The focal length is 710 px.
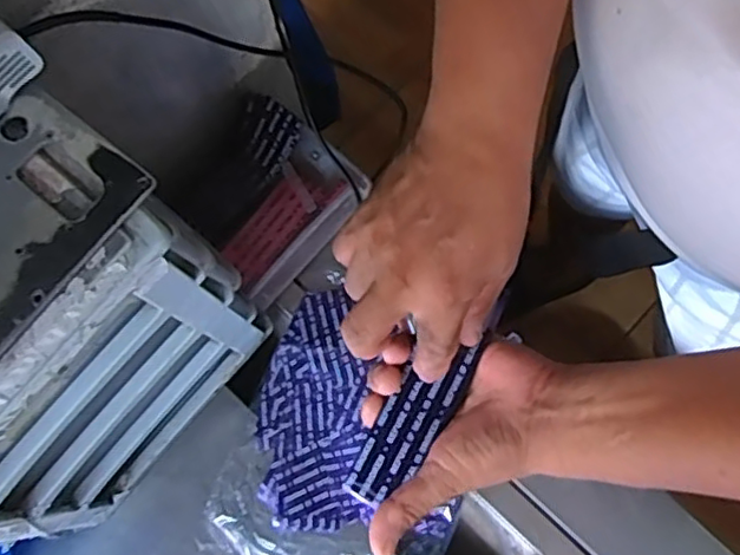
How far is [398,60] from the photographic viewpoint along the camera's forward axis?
52.40 inches

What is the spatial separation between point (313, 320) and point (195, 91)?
0.213 m

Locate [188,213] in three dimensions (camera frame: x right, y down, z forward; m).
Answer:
(-0.155, -0.056, 0.616)

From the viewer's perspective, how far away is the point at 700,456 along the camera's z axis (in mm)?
328

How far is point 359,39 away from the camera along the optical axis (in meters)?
1.334

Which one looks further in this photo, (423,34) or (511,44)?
(423,34)

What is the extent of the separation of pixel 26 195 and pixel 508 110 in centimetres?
25.5

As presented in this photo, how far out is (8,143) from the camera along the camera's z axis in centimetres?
39.2

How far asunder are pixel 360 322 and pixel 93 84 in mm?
269

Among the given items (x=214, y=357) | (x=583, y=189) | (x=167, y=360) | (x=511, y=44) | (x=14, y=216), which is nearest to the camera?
(x=511, y=44)

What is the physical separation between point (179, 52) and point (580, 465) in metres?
0.403

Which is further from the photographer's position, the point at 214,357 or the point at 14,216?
the point at 214,357

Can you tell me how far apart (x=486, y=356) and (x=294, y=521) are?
9.91 inches

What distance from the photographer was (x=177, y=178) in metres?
0.614

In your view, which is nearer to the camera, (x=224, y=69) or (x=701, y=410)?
(x=701, y=410)

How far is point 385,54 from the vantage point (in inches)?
52.06

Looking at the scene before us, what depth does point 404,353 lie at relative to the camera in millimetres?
426

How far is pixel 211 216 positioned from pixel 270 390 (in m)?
0.158

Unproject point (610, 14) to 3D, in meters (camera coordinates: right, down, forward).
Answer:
(0.110, -0.120, 0.316)

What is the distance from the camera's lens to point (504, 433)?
38.6cm

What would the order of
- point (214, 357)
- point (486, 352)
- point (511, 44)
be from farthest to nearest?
point (214, 357), point (486, 352), point (511, 44)

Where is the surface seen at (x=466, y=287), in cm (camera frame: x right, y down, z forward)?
(5.0, 0.5, 36.1)

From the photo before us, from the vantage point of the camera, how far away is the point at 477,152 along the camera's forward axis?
34.9 cm
